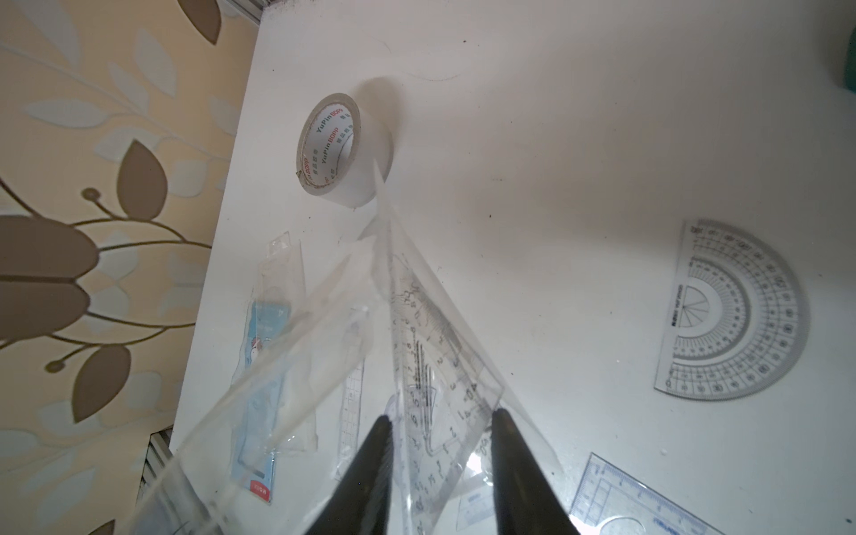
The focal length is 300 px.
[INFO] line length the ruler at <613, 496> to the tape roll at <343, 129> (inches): 14.8
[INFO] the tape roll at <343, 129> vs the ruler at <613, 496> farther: tape roll
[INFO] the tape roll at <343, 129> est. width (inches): 4.1
